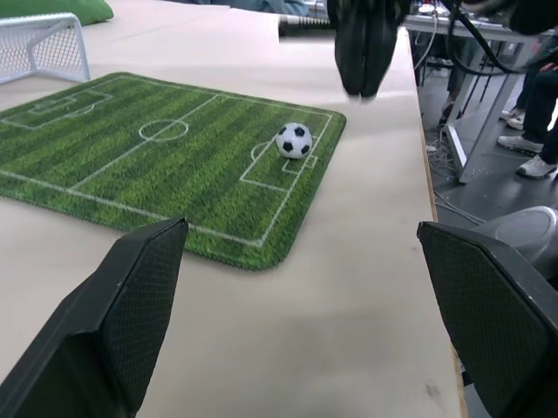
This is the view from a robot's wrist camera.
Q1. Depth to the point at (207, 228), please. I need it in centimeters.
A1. ~16.3 cm

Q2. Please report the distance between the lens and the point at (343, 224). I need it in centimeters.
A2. ~18.1 cm

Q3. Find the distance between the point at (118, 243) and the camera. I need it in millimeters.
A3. ~75 mm

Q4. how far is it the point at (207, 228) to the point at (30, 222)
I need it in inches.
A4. ~3.4 in

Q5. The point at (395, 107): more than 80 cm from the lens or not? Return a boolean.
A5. false

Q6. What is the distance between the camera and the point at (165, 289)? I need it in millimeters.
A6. ~84 mm

